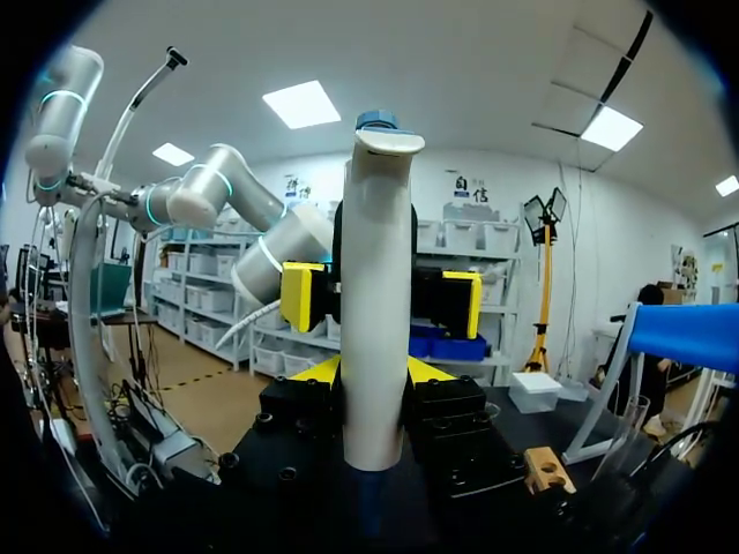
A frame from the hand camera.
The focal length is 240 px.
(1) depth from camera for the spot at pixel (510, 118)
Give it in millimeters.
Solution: 1688 millimeters.
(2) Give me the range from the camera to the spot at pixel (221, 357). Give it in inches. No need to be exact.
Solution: 87 inches.
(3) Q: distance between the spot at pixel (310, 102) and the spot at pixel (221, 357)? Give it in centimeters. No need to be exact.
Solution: 278 centimeters.
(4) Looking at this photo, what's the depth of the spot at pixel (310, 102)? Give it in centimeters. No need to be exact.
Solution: 179 centimeters.
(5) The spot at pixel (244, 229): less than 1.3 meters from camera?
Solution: No.
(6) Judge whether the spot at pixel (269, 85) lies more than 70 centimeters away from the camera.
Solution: Yes.
